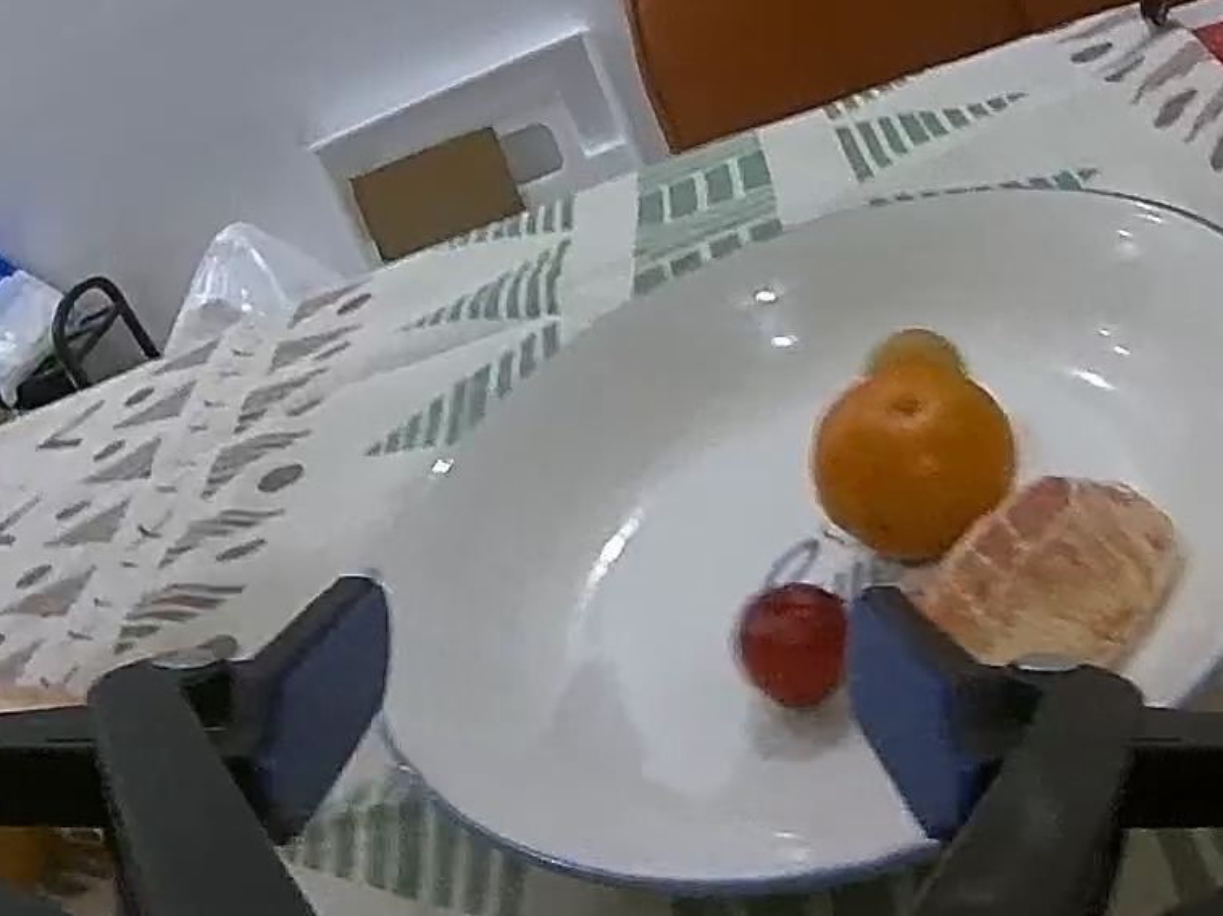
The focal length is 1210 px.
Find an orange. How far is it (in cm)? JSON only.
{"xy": [914, 449], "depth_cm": 23.3}
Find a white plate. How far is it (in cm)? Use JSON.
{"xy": [573, 573], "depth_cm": 28.6}
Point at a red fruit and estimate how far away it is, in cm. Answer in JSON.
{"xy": [797, 623], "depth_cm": 22.2}
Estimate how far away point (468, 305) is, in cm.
47.5
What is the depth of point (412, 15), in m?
1.722
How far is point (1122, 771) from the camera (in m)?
0.075
